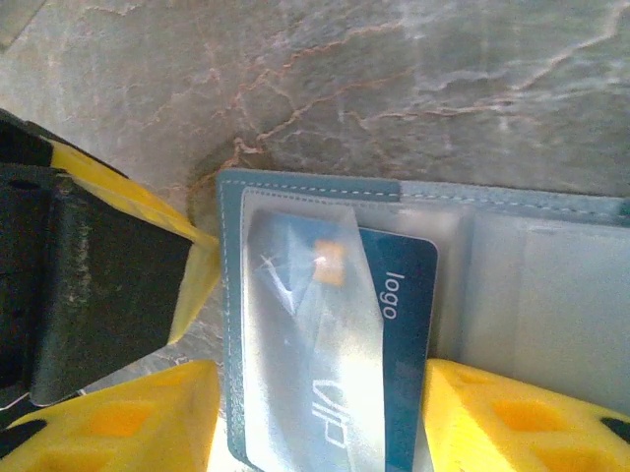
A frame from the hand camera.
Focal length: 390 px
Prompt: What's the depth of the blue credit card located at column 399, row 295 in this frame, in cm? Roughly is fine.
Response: About 9 cm from the camera.

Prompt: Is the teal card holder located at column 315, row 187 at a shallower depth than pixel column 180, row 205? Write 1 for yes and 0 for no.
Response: 1

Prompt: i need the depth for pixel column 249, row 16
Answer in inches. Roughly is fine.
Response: Looks like 5 in.

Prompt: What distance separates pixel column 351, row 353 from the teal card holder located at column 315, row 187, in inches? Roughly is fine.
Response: My estimate is 2 in.

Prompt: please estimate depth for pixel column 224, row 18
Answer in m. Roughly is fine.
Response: Depth: 0.13 m.

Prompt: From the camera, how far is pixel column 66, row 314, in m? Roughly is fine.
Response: I'd say 0.09 m.

